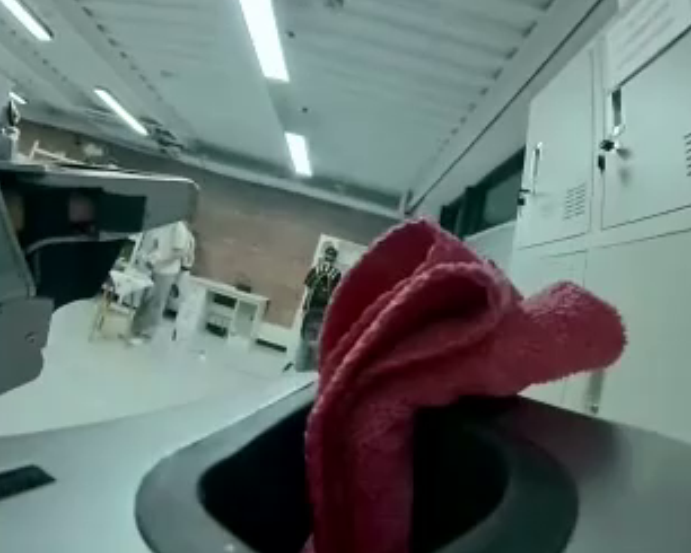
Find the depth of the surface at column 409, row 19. Close to 171.4 centimeters.
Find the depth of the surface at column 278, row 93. Close to 298.5 centimeters.
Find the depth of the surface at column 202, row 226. Close to 487.6 centimeters.
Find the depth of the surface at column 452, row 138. Close to 308.1 centimeters.
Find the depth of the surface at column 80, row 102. Close to 379.3 centimeters.
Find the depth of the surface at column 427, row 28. Close to 175.0 centimeters.
